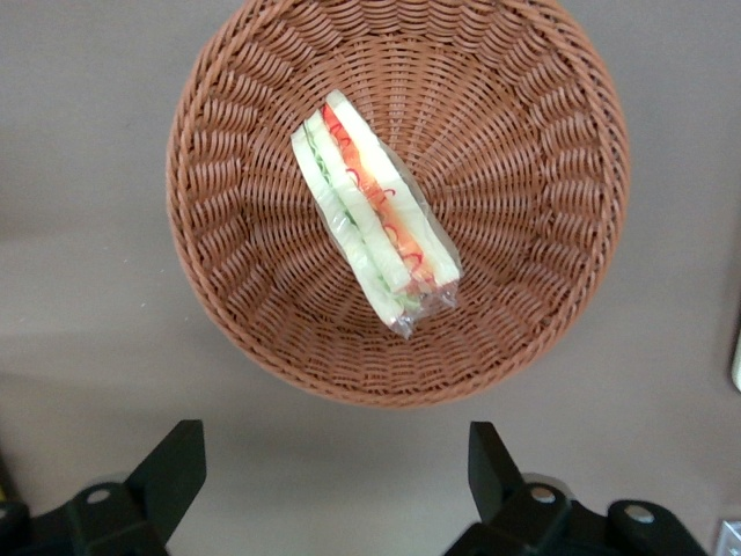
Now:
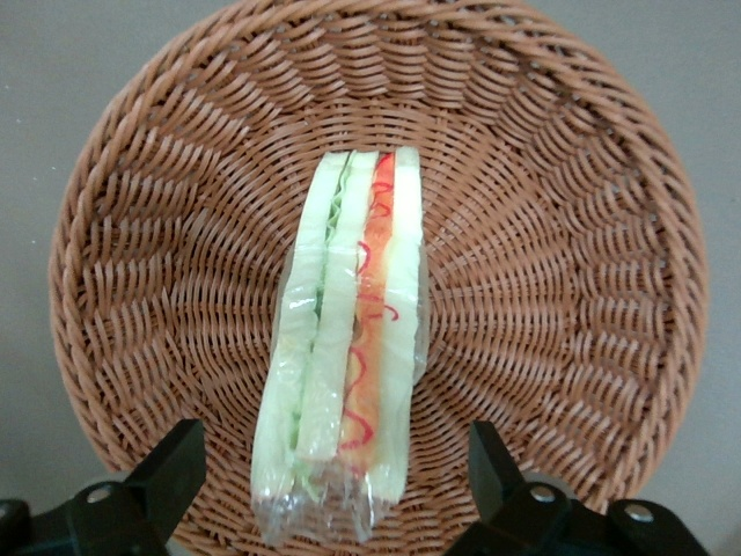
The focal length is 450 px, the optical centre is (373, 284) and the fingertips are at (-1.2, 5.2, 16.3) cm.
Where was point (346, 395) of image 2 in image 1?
[397, 249]
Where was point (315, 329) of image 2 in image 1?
[357, 231]
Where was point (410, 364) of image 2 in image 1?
[418, 210]
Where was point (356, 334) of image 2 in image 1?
[380, 217]
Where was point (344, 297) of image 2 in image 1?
[360, 204]
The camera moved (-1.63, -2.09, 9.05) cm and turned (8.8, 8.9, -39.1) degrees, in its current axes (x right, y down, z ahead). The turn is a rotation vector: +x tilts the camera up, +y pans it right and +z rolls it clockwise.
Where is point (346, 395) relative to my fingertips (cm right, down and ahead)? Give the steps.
Same point in image 1: (397, 249)
Lens distortion: small
Without the rotation = (397, 249) rotated by (-8.8, -8.9, 39.1) degrees = (326, 313)
Shift in y = 313 − 395 = -82 px
Pixels from centre = 313 − 284 = 29 px
Depth = (focal length × move down − pixels from centre × move ahead) / shift = (450 × (-2.09) − 29 × 9.05) / (-82) = (-940.5 − 262.45) / (-82) = -1202.95 / (-82) = 14.7 cm
Right of the camera = (x − centre x) × depth / focal length = (346 − 373) × 14.7 / 450 = -0.9 cm
Down from the camera = (y − centre y) × depth / focal length = (395 − 284) × 14.7 / 450 = 3.6 cm
Offset = (right, down, depth) − fingertips = (-0.9, 3.6, 14.7) − (-1.2, 5.2, 16.3) = (0.3, -1.6, -1.6) cm
Between the fingers? no
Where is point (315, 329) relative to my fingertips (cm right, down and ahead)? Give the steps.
Same point in image 1: (357, 231)
Lens distortion: small
Without the rotation = (357, 231) rotated by (-8.8, -8.9, 39.1) degrees = (306, 274)
Shift in y = 274 − 329 = -55 px
Pixels from centre = 274 − 284 = -10 px
Depth = (focal length × move down − pixels from centre × move ahead) / shift = (450 × (-2.09) − (-10) × 9.05) / (-55) = (-940.5 − (-90.5)) / (-55) = -850 / (-55) = 15.5 cm
Right of the camera = (x − centre x) × depth / focal length = (315 − 373) × 15.5 / 450 = -2.0 cm
Down from the camera = (y − centre y) × depth / focal length = (329 − 284) × 15.5 / 450 = 1.6 cm
Offset = (right, down, depth) − fingertips = (-2.0, 1.6, 15.5) − (-1.2, 5.2, 16.3) = (-0.8, -3.6, -0.8) cm
Between the fingers? no
